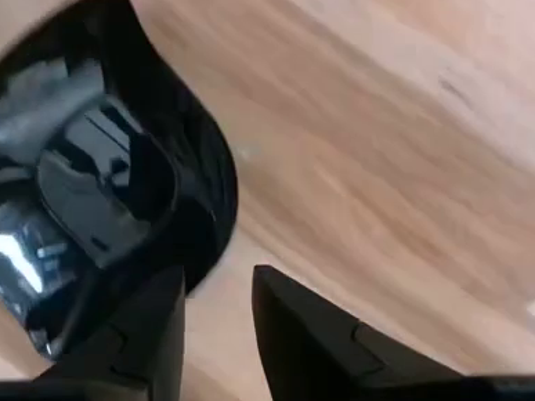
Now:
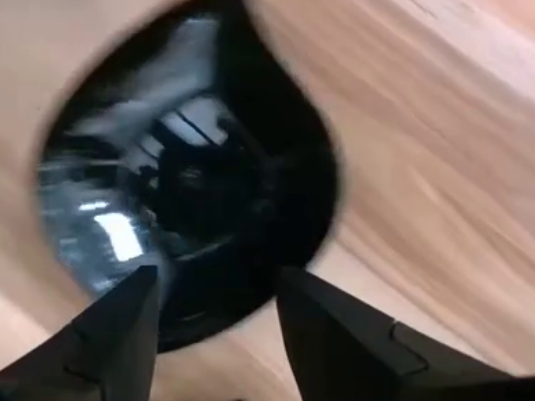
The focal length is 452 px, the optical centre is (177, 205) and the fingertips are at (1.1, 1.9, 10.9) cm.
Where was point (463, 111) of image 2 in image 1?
[362, 104]
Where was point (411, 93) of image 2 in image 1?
[309, 88]
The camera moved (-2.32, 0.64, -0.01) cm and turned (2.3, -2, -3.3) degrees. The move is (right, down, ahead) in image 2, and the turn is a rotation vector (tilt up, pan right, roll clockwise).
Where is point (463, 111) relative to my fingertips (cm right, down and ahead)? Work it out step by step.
Same point in image 1: (362, 104)
Lens distortion: small
With the camera's turn undone = (362, 104) rotated by (-2.3, 2, 3.3) degrees = (384, 133)
Shift in x = 384 − 463 = -79 px
Pixels from centre = 384 − 177 = 207 px
Depth = (focal length × move right − pixels from centre × move ahead) ÷ shift = (452 × (-2.32) − 207 × (-0.01)) ÷ (-79) = (-1048.64 − (-2.07)) ÷ (-79) = -1046.57 ÷ (-79) = 13.2 cm
Right of the camera = (x − centre x) × depth ÷ focal length = (463 − 177) × 13.2 ÷ 452 = 8.4 cm
Down from the camera = (y − centre y) × depth ÷ focal length = (111 − 205) × 13.2 ÷ 452 = -2.7 cm
Offset = (right, down, depth) − fingertips = (8.4, -2.7, 13.2) − (1.1, 1.9, 10.9) = (7.3, -4.6, 2.3) cm
Between the fingers? no
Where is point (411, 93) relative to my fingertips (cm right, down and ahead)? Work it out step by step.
Same point in image 1: (309, 88)
Lens distortion: small
With the camera's turn undone = (309, 88) rotated by (-2.3, 2, 3.3) degrees = (331, 114)
Shift in x = 331 − 411 = -80 px
Pixels from centre = 331 − 177 = 154 px
Depth = (focal length × move right − pixels from centre × move ahead) ÷ shift = (452 × (-2.32) − 154 × (-0.01)) ÷ (-80) = (-1048.64 − (-1.54)) ÷ (-80) = -1047.1 ÷ (-80) = 13.1 cm
Right of the camera = (x − centre x) × depth ÷ focal length = (411 − 177) × 13.1 ÷ 452 = 6.8 cm
Down from the camera = (y − centre y) × depth ÷ focal length = (93 − 205) × 13.1 ÷ 452 = -3.2 cm
Offset = (right, down, depth) − fingertips = (6.8, -3.2, 13.1) − (1.1, 1.9, 10.9) = (5.7, -5.1, 2.2) cm
Between the fingers? no
